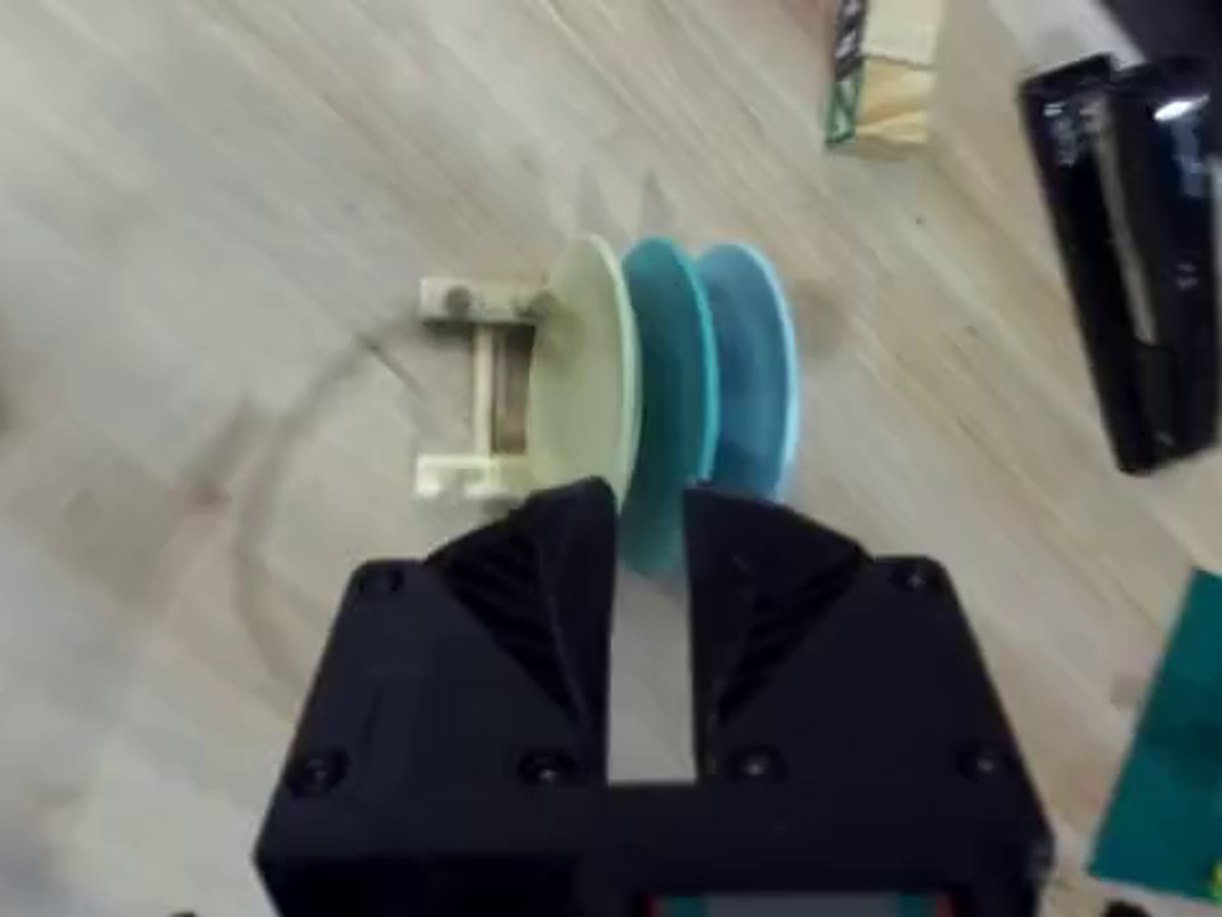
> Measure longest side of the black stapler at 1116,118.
170 millimeters
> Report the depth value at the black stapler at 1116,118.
359 millimeters
